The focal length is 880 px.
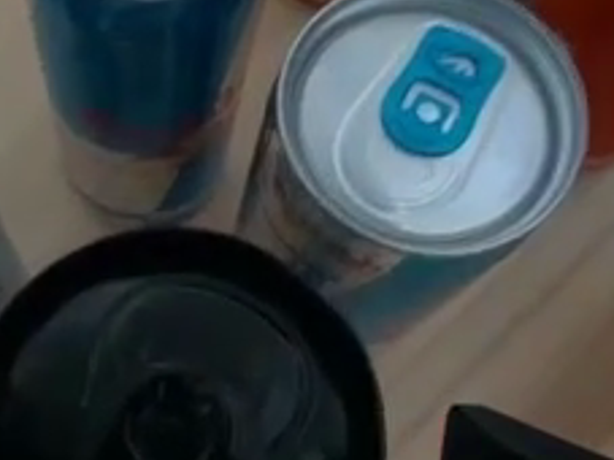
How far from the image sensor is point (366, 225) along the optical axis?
0.14m

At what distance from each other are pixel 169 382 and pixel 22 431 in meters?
0.02

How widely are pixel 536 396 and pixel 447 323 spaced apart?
0.131 feet

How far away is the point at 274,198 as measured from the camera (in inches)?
6.30

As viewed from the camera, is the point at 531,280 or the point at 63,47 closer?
the point at 63,47

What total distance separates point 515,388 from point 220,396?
23.3cm

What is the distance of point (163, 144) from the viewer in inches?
8.43

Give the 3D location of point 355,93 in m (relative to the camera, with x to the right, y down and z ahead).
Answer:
(0.007, -0.022, 0.150)

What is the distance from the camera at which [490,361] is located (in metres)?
0.33

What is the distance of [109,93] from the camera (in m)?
0.19

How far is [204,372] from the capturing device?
11.4 centimetres

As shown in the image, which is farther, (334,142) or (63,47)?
(63,47)

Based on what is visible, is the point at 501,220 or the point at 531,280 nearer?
the point at 501,220

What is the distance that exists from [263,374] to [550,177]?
2.50 inches

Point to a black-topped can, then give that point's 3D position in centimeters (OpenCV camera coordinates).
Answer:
[171, 434], at (-1.7, 2.6, 10.8)

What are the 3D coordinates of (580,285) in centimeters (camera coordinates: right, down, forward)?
(9.8, 2.1, 34.4)

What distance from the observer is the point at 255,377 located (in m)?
0.12

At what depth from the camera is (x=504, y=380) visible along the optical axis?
327 millimetres
